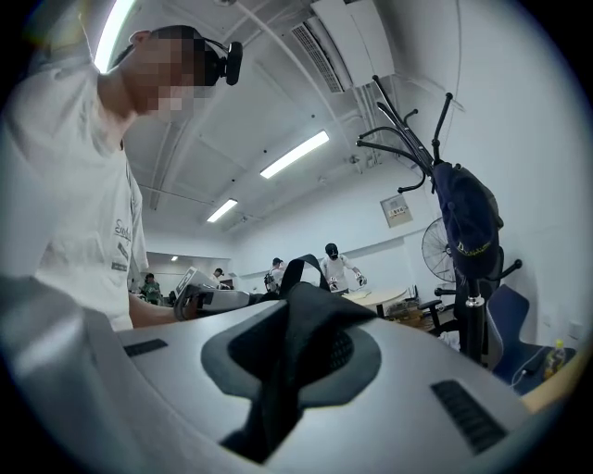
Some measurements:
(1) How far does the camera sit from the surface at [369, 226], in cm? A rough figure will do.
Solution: Approx. 252 cm.
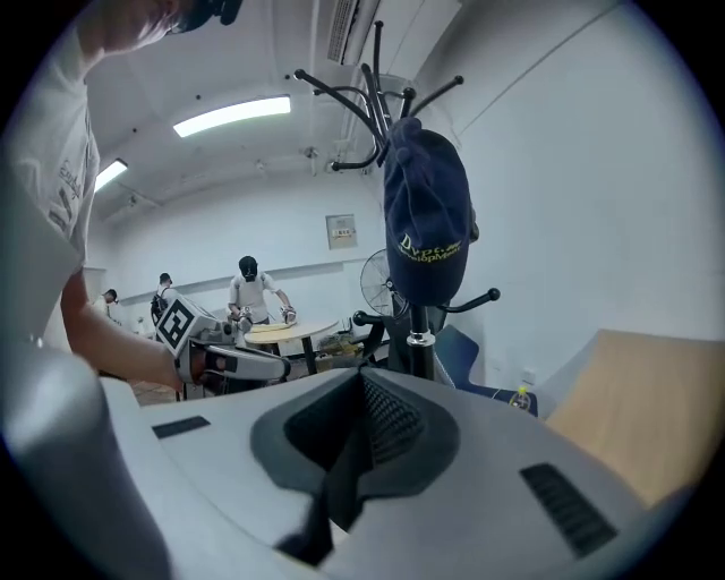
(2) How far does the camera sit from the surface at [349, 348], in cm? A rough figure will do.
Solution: Approx. 219 cm.
